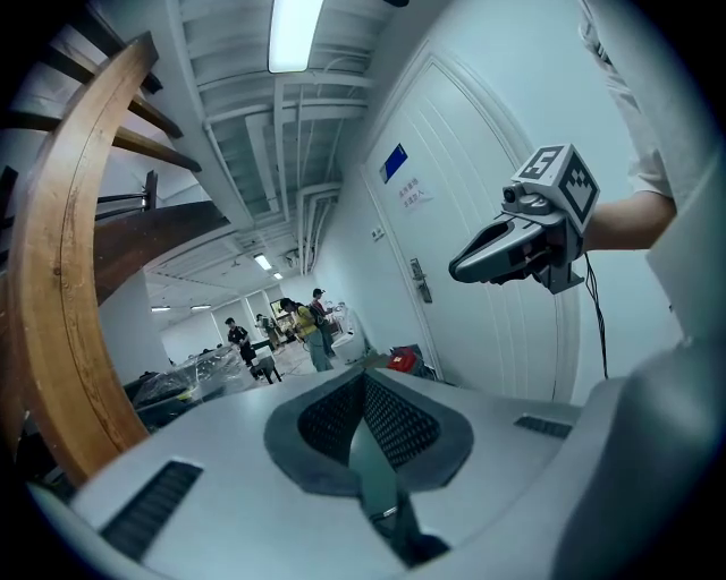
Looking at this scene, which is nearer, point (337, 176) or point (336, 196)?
point (337, 176)

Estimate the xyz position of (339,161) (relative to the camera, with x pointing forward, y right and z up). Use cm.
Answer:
(158.0, -25.9, 133.0)

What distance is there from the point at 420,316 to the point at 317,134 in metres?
1.918

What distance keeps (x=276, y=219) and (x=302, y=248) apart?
4.363 ft

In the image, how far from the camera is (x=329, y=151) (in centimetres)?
155.9

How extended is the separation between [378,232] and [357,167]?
63.4cm

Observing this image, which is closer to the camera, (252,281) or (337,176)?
(337,176)

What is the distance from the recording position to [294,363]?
165.10 inches

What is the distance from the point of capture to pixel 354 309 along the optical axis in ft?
10.812

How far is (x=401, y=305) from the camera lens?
1.650 m

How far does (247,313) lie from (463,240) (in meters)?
6.075

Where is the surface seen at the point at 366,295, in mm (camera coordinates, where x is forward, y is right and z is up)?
(2372, 40, -131)

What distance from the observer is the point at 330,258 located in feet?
11.160

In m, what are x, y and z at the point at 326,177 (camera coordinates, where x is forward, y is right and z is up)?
(1.768, -0.440, 1.264)

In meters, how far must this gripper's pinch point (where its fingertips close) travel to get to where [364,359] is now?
3.074

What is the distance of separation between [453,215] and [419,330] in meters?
1.048

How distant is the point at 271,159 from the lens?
123.6cm

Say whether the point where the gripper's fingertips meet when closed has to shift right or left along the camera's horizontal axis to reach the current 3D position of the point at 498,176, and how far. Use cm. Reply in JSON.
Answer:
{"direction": "right", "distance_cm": 54.4}

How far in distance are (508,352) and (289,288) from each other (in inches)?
198.66

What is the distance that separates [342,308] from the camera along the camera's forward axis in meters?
3.957

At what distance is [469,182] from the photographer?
2.122 ft

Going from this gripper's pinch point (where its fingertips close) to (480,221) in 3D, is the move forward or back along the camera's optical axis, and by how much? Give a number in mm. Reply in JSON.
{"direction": "forward", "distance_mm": 572}

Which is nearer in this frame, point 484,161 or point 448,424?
point 448,424

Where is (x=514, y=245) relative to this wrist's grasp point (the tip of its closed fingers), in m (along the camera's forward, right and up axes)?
(0.019, 0.134, 0.092)

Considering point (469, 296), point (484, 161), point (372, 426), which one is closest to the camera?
point (372, 426)

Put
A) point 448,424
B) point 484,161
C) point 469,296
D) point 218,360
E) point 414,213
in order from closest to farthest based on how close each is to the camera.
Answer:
point 448,424, point 484,161, point 218,360, point 469,296, point 414,213

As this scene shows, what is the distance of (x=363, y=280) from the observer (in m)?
2.288
